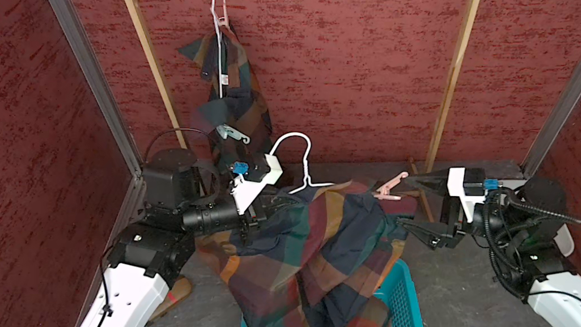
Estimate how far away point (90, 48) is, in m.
0.968
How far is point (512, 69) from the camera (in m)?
1.016
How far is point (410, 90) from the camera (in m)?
1.054
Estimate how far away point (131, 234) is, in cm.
50.8
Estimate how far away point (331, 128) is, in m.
1.146
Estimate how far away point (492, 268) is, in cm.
61.2
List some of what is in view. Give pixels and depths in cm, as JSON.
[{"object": "plaid long-sleeve shirt", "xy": [304, 274], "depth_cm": 76.8}, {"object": "mint green clothespin", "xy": [224, 130], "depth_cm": 69.8}]
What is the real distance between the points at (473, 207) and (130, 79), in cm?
88.7
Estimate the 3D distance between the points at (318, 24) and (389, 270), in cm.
57.2
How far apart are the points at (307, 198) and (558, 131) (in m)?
0.866
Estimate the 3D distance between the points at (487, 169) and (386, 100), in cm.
39.5
